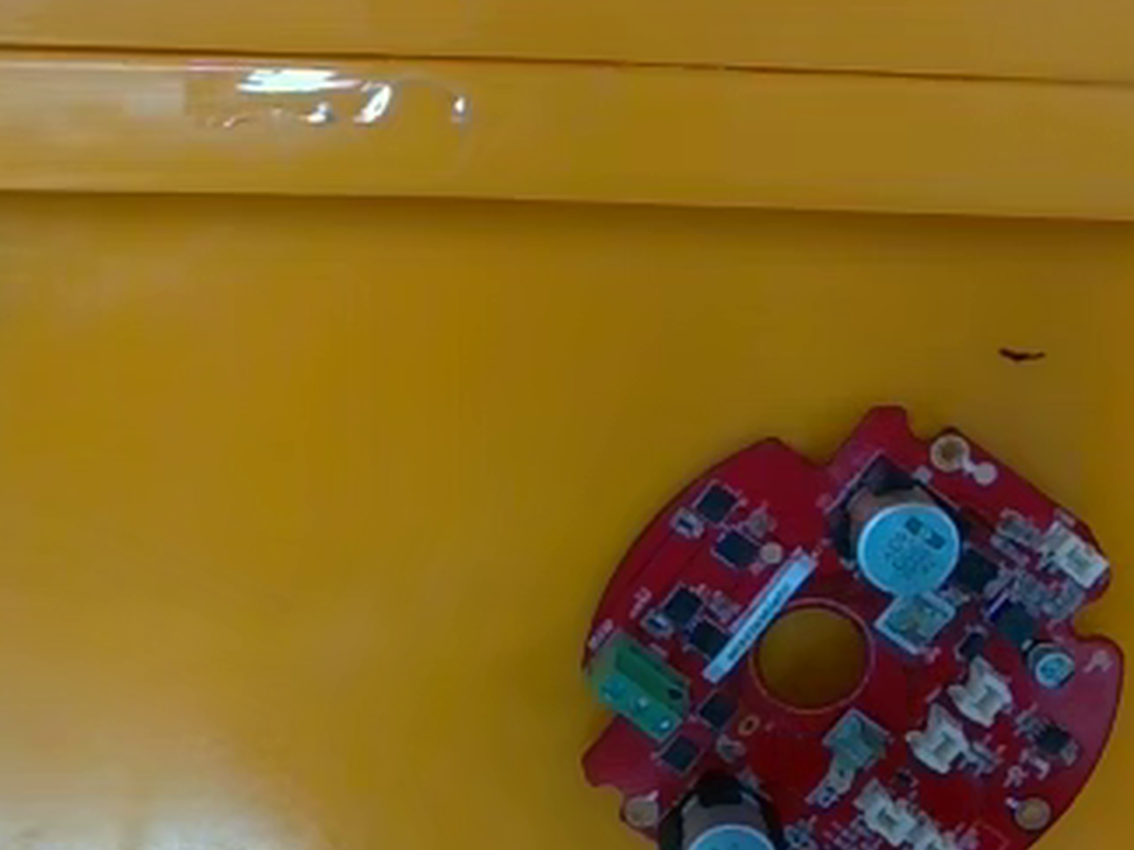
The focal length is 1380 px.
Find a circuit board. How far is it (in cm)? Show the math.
Pixel: (974, 704)
Endpoints: (678, 498), (1025, 844)
Size in pixels = √((1025 - 678)² + (844 - 498)²) = 490 px
Actual size ≈ 9.1 cm
Distance = focal length × actual size / size in pixels = 1380 × 9.1 / 490 = 25.6 cm
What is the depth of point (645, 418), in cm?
23.3
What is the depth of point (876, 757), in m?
0.243
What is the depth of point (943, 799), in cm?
24.4
